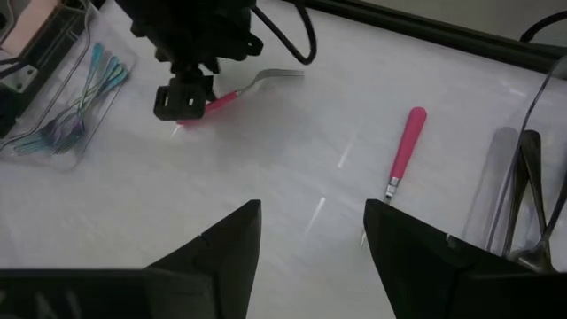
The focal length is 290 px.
Input: The arm must reach the slim pink-handled metal fork seen at column 267, row 73, starting from the pink handle seen at column 418, row 114; which direction across the image is that, right or left?
Options: left | right
Output: left
Input: Which is horizontally closer to the image's right edge, the slim pink-handled metal fork seen at column 267, row 73 or the pink handle seen at column 418, row 114?
Options: the slim pink-handled metal fork | the pink handle
Output: the pink handle
